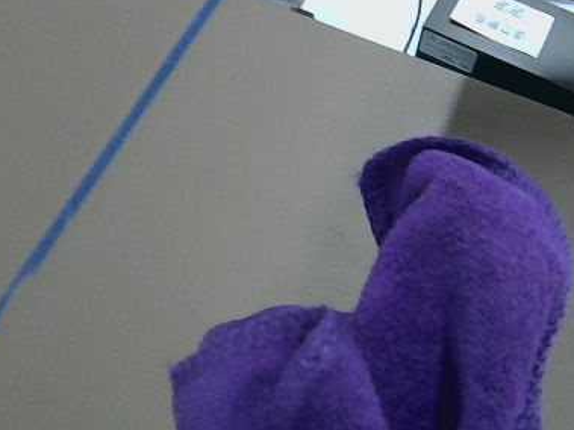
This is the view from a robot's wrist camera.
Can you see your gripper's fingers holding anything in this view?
No, no gripper fingers are visible
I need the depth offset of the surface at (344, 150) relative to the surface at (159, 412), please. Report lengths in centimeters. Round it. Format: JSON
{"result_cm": 7}
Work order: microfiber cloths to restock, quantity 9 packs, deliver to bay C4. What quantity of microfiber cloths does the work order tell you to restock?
9 packs
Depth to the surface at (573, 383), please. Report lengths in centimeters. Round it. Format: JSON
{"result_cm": 43}
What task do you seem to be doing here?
I seem to be handling or folding a purple cloth on a table.
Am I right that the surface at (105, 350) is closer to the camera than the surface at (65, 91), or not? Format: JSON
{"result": true}
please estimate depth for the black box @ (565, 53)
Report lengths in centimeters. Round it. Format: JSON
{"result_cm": 57}
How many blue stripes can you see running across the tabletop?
One
